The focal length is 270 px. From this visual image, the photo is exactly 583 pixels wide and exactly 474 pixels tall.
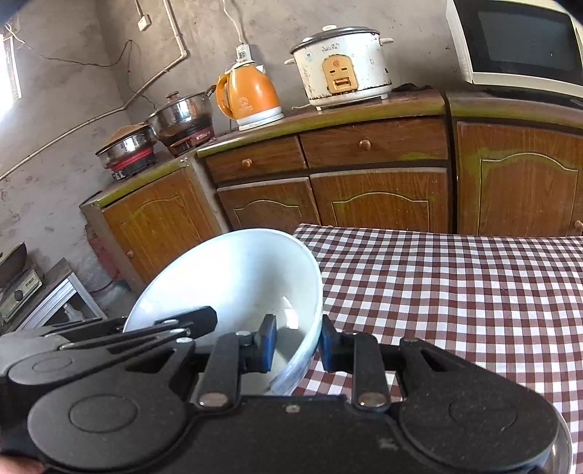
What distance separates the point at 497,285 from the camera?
13.39 inches

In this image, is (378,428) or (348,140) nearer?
(378,428)

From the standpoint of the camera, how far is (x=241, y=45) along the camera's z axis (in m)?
0.93

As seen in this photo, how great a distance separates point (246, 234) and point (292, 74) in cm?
110.4

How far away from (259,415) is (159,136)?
3.900ft

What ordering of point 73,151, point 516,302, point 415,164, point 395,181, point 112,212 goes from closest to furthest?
point 516,302
point 415,164
point 395,181
point 112,212
point 73,151

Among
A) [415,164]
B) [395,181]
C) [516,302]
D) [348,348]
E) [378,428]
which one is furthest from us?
[395,181]

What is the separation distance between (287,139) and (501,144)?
1.740 feet

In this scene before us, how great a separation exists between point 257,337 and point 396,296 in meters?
0.35

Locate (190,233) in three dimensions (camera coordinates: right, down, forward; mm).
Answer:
(-380, -80, 956)

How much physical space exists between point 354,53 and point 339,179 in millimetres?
352

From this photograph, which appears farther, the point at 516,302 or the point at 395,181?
the point at 395,181

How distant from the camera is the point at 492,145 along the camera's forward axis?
0.42 metres

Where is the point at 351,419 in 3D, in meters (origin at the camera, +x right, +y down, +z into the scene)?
(0.013, 0.036, 0.051)

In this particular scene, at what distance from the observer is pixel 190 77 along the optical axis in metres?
1.17

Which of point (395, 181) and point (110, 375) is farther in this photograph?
point (395, 181)

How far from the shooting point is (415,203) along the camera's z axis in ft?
2.01

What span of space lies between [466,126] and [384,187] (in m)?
0.26

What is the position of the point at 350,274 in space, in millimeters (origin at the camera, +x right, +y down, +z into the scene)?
(104, 34, 479)

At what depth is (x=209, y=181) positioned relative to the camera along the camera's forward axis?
0.92 metres

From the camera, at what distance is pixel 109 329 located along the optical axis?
14.5 centimetres

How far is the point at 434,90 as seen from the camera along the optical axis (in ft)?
2.26

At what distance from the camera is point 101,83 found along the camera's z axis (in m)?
1.29
